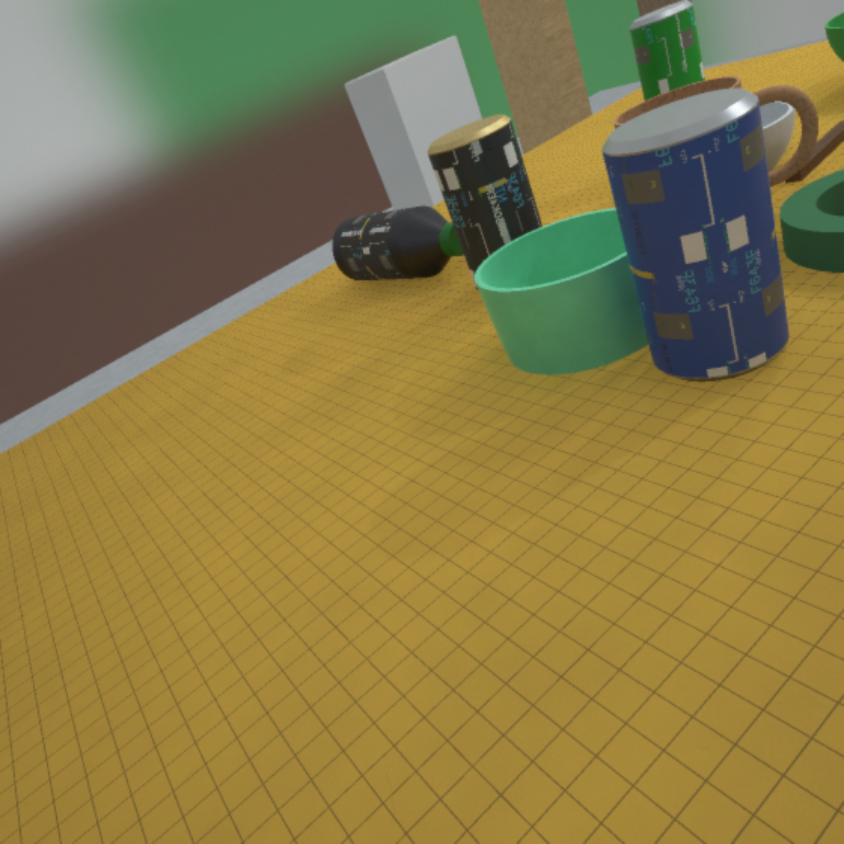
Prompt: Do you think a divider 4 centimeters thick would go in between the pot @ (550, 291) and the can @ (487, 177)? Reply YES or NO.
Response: YES.

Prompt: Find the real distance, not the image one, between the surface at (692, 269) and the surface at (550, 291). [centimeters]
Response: 8

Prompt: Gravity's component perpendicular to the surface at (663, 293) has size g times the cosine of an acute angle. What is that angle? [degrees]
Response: 90

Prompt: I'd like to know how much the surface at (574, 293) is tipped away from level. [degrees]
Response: 88

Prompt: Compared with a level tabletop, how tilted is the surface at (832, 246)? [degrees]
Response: 90

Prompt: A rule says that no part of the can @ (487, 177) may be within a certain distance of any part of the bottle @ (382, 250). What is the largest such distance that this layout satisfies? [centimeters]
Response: 3

